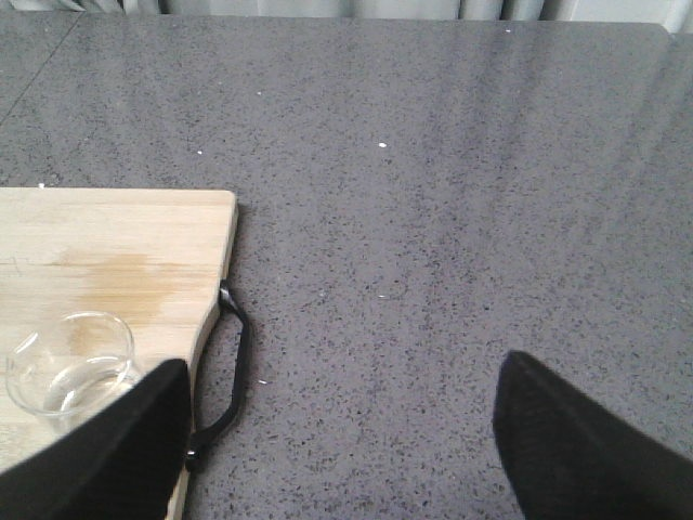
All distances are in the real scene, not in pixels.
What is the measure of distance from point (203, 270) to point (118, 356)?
7.0 centimetres

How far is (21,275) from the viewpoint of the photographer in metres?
0.322

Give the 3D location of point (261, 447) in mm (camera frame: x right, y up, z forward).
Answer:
(-45, -102, 272)

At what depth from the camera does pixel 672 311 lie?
1.110 ft

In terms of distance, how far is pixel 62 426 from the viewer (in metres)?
0.257

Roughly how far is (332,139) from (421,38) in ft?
0.696

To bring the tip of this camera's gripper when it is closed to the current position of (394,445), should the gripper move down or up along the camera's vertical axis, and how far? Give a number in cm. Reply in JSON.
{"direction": "down", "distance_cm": 7.0}

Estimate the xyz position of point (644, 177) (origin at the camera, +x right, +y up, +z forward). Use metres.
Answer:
(0.237, 0.057, 0.430)

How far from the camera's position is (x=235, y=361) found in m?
0.305

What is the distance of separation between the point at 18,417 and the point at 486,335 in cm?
25.4

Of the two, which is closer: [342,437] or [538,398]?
[538,398]

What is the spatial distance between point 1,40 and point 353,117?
390 mm

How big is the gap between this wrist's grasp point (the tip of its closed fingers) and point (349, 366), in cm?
19.1

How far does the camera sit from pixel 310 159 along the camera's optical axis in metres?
0.437

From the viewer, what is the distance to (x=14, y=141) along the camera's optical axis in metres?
0.443

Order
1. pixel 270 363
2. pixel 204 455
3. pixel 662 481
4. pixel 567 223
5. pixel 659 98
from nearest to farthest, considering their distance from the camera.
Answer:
pixel 662 481 → pixel 204 455 → pixel 270 363 → pixel 567 223 → pixel 659 98

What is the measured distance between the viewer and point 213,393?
29.1cm

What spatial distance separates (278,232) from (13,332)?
0.552ft

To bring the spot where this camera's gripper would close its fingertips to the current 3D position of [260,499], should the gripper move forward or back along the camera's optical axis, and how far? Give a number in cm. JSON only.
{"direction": "forward", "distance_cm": 13.7}

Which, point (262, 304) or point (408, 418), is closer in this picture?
point (408, 418)

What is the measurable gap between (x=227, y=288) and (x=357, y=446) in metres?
0.123

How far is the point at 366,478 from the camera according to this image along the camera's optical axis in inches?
10.34

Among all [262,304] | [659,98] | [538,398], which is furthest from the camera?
[659,98]

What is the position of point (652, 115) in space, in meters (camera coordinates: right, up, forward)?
(0.279, 0.123, 0.495)

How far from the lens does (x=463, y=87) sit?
1.711 ft

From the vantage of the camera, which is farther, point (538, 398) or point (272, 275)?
point (272, 275)

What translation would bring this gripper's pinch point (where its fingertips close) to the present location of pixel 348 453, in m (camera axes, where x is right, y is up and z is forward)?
(-0.002, -0.072, 0.154)
